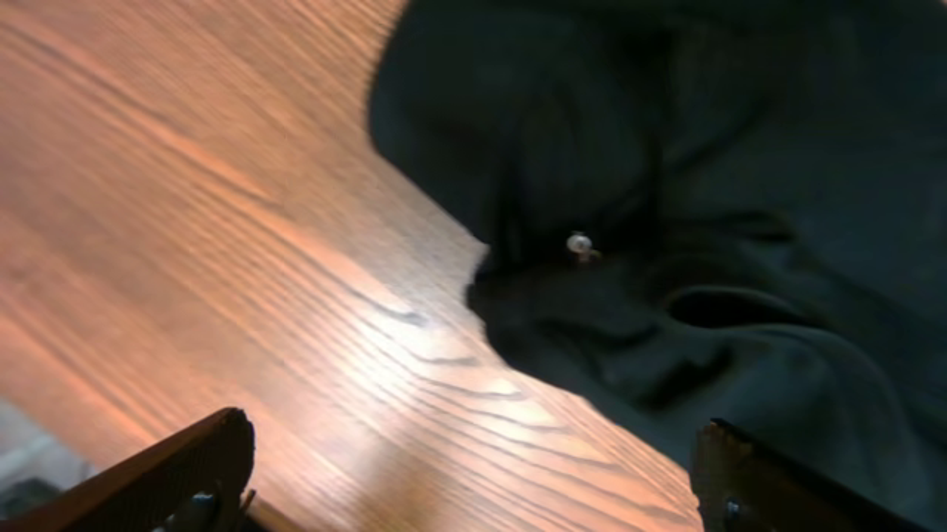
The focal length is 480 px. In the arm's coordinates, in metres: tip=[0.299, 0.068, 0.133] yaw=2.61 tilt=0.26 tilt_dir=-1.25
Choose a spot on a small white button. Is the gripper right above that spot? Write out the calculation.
Small white button: at (580, 244)
Spot straight below the gripper: (531, 255)
Offset right in the picture ≈ 0.022 m
Offset up in the picture ≈ 0.007 m
Picture right, in the arm's axes = (cos(yaw), sin(yaw)) = (cos(2.61), sin(2.61)) = (-0.862, 0.507)
Picture up, in the arm's axes = (-sin(yaw), cos(yaw)) = (-0.507, -0.862)
Move = offset right · picture right + offset up · picture up = 0.022 · (-0.862, 0.507) + 0.007 · (-0.507, -0.862) = (-0.023, 0.005) m
Target = tip + move = (0.299, 0.068) + (-0.023, 0.005) = (0.276, 0.073) m
Length of the move = √((-0.023)² + 0.005²) = 0.024 m
Lined up (within 0.02 m)? 0.024 ≥ 0.02, so no
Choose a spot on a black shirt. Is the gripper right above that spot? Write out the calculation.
Black shirt: at (712, 192)
Spot straight below the gripper: (531, 255)
Offset right in the picture ≈ 0.077 m
Offset up in the picture ≈ 0.033 m
Picture right, in the arm's axes = (cos(yaw), sin(yaw)) = (cos(2.61), sin(2.61)) = (-0.862, 0.507)
Picture up, in the arm's axes = (-sin(yaw), cos(yaw)) = (-0.507, -0.862)
Move = offset right · picture right + offset up · picture up = 0.077 · (-0.862, 0.507) + 0.033 · (-0.507, -0.862) = (-0.083, 0.011) m
Target = tip + move = (0.299, 0.068) + (-0.083, 0.011) = (0.216, 0.079) m
Length of the move = √((-0.083)² + 0.011²) = 0.084 m
Lined up (within 0.02 m)? 0.084 ≥ 0.02, so no
